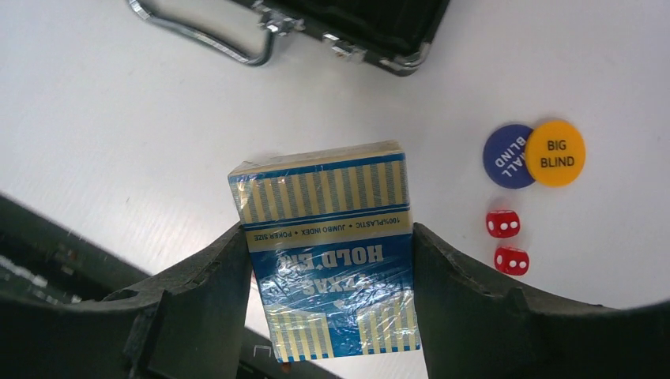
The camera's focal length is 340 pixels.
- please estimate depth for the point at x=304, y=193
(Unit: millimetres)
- 122 mm.
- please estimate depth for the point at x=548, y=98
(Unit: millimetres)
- 253 mm.
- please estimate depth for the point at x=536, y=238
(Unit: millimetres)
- 257 mm.
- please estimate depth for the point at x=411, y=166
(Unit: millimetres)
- 253 mm.
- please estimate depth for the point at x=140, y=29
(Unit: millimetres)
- 243 mm.
